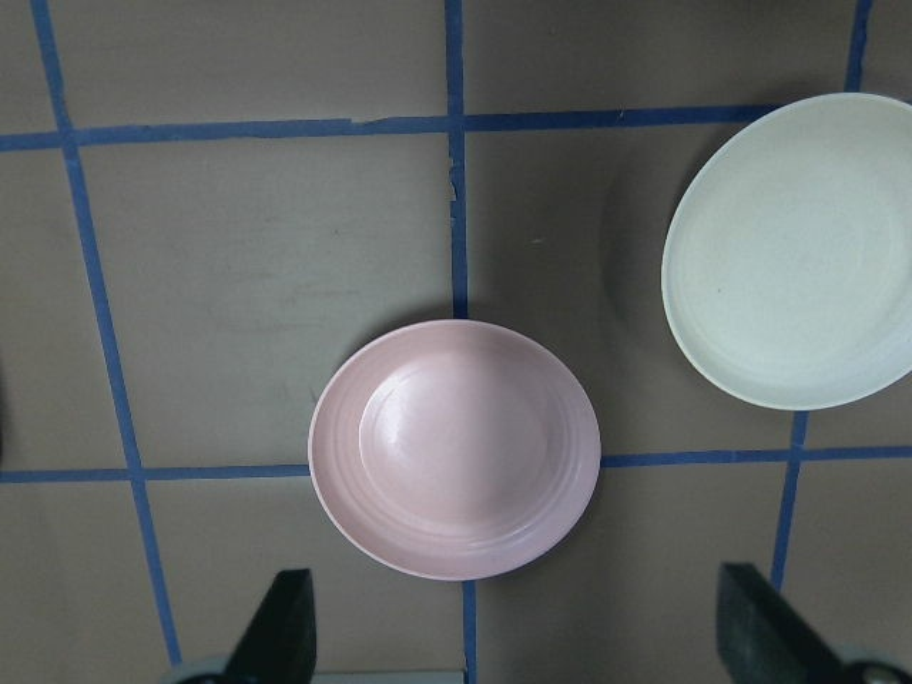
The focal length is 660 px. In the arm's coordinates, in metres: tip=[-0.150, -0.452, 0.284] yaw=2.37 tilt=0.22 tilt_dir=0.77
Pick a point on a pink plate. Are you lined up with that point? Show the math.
Pink plate: pixel (453, 433)
Spot straight below the gripper: (480, 285)
Error right in the picture ≈ -0.019 m
Error up in the picture ≈ -0.111 m
Picture right, in the arm's axes = (cos(yaw), sin(yaw)) = (cos(2.37), sin(2.37)) = (-0.717, 0.697)
Picture up, in the arm's axes = (-sin(yaw), cos(yaw)) = (-0.697, -0.717)
Move = error right · picture right + error up · picture up = -0.019 · (-0.717, 0.697) + (-0.111) · (-0.697, -0.717) = (0.091, 0.066) m
Target = tip + move = (-0.150, -0.452) + (0.091, 0.066) = (-0.059, -0.386) m
Length of the move = √(0.091² + 0.066²) = 0.112 m
Lined up (within 0.02 m)? 0.112 ≥ 0.02, so no
